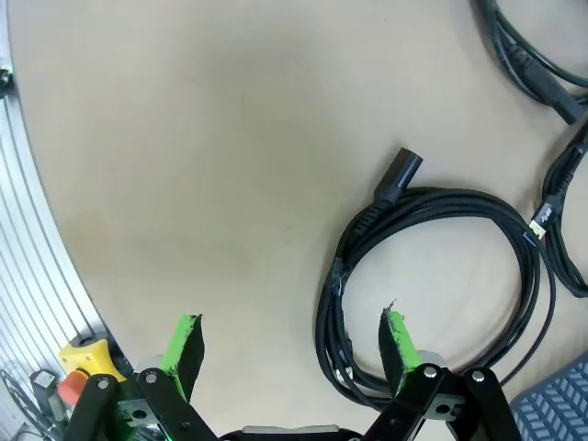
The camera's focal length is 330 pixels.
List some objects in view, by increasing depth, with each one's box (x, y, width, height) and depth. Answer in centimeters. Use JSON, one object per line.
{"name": "coiled black cable", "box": [478, 0, 110, 106], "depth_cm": 15.0}
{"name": "coiled black cable", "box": [542, 126, 46, 172], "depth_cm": 17.0}
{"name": "coiled black cable", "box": [315, 176, 241, 235], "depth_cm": 18.6}

